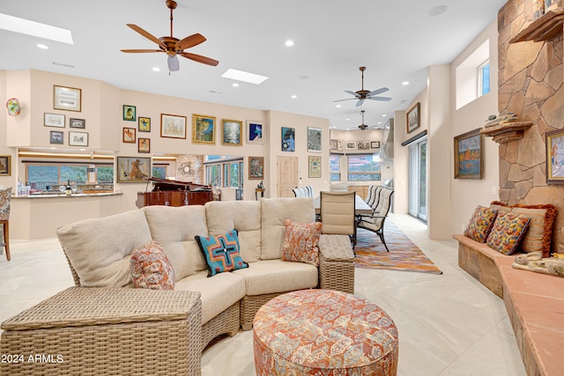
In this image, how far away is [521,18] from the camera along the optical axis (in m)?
3.21

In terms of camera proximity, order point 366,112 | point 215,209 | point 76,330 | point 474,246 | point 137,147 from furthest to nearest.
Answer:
point 366,112 → point 137,147 → point 474,246 → point 215,209 → point 76,330

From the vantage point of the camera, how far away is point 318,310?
61.9 inches

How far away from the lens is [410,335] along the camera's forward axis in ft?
7.00

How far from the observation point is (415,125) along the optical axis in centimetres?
743

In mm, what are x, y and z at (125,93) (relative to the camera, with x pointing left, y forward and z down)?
(3804, 6562, -2293)

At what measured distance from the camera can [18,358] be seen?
3.83 ft

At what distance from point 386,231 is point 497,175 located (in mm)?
2895

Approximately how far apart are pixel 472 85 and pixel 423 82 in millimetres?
1381

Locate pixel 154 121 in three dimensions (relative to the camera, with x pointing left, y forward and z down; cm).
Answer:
(326, 691, -172)

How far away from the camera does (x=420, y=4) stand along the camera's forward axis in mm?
3426

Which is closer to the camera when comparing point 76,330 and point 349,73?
point 76,330

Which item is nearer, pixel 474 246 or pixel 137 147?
pixel 474 246

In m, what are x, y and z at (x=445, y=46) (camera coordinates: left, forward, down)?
(-2.75, 4.54, -2.39)

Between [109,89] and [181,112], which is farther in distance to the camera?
[181,112]

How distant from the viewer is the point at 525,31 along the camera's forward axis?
268 cm

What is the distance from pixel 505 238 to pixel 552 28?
2.08m

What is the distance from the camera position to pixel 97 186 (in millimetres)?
7676

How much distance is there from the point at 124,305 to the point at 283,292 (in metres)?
1.29

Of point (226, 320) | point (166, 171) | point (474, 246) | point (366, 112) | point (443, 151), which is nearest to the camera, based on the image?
point (226, 320)

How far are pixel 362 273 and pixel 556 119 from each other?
262 centimetres

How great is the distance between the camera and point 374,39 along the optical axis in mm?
4281

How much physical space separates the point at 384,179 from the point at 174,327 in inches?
416
